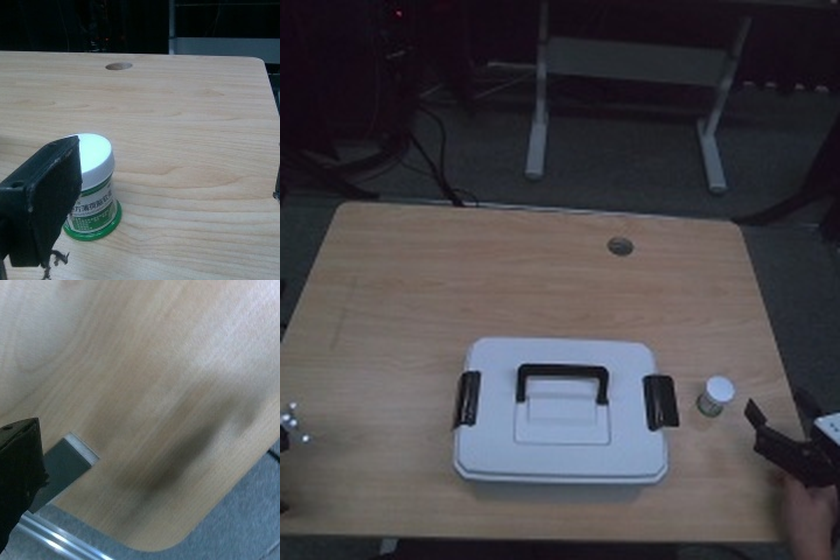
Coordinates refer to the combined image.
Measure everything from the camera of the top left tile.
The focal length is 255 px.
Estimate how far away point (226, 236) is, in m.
0.15
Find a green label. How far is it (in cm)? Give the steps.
Pixel: (95, 197)
Edges: (69, 225), (114, 198)
Size in the image = √((114 − 69)² + (225 − 198)²) = 52 px
True size ≈ 3.1 cm
Depth = focal length × true size ÷ size in the image = 255 × 3.1 ÷ 52 = 15.2 cm
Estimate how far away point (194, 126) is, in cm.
26.7
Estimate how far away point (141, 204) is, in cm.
17.9
